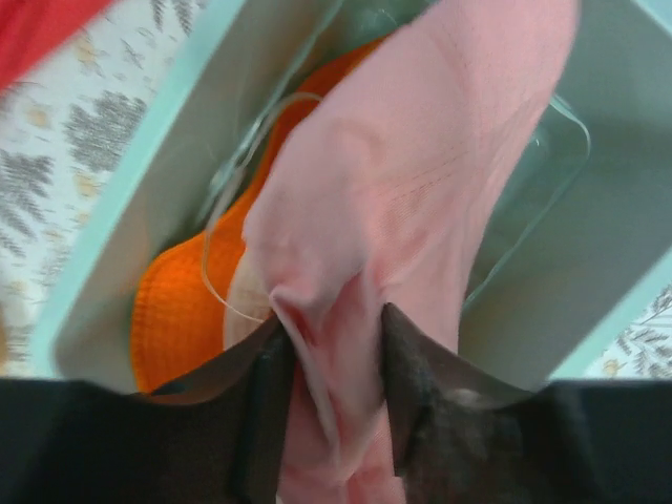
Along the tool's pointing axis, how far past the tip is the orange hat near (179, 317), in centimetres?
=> The forward distance from the fingertips along the gripper's axis to the orange hat near (179, 317) is 3.6 cm.
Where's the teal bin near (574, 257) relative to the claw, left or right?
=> In the photo, the teal bin near (574, 257) is found to the right of the gripper.
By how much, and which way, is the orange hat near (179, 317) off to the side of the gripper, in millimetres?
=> Compared with the fingertips, the orange hat near (179, 317) sits off to the side by 87 mm to the left.
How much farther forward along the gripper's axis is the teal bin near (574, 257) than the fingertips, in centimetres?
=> The approach depth from the fingertips to the teal bin near (574, 257) is about 6.1 cm.
